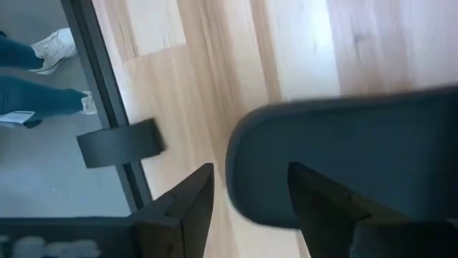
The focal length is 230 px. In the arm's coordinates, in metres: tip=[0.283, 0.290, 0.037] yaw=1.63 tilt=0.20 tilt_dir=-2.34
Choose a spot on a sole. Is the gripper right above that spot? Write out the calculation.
Sole: pixel (343, 158)
Where the gripper would land: (253, 157)
Error right in the picture ≈ 0.048 m
Error up in the picture ≈ 0.001 m
Picture right, in the arm's axes = (cos(yaw), sin(yaw)) = (cos(1.63), sin(1.63)) = (-0.059, 0.998)
Picture up, in the arm's axes = (-sin(yaw), cos(yaw)) = (-0.998, -0.059)
Move = error right × picture right + error up × picture up = 0.048 × (-0.059, 0.998) + 0.001 × (-0.998, -0.059) = (-0.004, 0.048) m
Target = tip + move = (0.283, 0.290) + (-0.004, 0.048) = (0.279, 0.338) m
Distance to move = √((-0.004)² + 0.048²) = 0.048 m
Lined up (within 0.02 m)? 0.048 ≥ 0.02, so no
